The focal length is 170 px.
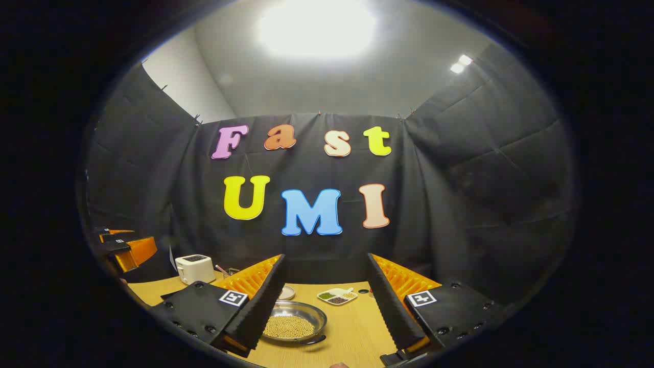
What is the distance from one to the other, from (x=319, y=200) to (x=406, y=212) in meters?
0.55

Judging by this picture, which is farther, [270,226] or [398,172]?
[398,172]

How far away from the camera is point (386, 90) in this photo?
6.517 ft

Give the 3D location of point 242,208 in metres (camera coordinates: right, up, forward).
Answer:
(-0.539, -0.147, 0.938)

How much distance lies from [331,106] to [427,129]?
1948mm

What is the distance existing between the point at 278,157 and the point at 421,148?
0.99m

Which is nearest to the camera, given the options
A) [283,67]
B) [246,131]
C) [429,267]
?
[429,267]

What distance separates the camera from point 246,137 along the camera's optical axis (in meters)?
1.11

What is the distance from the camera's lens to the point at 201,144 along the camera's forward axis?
1033 mm

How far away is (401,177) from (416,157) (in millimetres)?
204

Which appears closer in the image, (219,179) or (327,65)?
(219,179)

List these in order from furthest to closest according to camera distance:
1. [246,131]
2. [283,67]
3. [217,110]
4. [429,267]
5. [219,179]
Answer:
1. [217,110]
2. [283,67]
3. [246,131]
4. [219,179]
5. [429,267]

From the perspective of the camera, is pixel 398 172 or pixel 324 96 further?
pixel 324 96

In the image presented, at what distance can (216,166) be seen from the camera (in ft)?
3.27

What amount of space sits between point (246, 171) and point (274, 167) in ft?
0.67

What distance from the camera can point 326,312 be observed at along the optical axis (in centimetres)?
48.2

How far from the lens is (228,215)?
912 millimetres

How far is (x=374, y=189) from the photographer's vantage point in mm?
1010

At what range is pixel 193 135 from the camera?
1024mm

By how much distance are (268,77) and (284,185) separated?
1.91 metres

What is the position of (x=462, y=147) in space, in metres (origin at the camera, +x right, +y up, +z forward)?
(0.639, 0.214, 0.567)

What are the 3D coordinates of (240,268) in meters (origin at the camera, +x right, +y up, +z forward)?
(-0.557, -0.583, 0.830)

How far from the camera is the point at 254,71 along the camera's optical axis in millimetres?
1501
